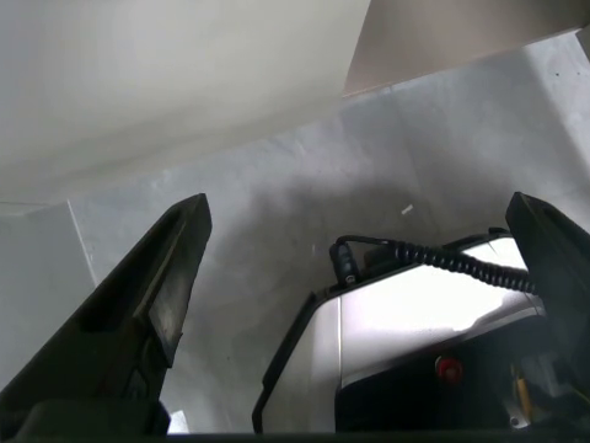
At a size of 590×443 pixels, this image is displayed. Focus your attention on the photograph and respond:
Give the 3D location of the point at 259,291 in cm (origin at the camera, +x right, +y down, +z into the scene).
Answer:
(-5.6, 11.3, 65.7)

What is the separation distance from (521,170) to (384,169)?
0.237m

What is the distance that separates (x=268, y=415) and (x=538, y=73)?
67.7cm

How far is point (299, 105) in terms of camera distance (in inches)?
17.44

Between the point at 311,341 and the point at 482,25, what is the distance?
1.558ft

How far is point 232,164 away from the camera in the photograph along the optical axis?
2.147 ft

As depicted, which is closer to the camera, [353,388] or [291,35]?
[291,35]

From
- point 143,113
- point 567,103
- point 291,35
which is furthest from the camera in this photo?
point 567,103

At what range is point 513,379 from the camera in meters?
0.428

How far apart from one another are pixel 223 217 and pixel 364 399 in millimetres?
361

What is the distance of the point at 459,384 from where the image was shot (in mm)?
418

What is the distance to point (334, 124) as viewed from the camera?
0.654 m

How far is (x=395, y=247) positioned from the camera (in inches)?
16.81

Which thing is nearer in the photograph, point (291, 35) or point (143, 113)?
point (291, 35)

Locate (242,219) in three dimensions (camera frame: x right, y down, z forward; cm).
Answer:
(-8.3, -0.3, 65.5)

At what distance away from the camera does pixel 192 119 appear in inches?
14.61

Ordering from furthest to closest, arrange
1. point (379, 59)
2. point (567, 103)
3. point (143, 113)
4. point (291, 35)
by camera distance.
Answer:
1. point (567, 103)
2. point (379, 59)
3. point (143, 113)
4. point (291, 35)

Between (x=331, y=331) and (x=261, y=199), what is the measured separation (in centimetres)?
29.3

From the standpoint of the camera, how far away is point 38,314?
0.532 metres

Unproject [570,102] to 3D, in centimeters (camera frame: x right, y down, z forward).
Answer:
(47.3, -20.5, 64.5)

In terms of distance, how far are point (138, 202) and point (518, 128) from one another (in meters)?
0.636

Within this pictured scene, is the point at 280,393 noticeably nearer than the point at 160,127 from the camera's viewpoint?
No

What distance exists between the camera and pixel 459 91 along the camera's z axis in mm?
649
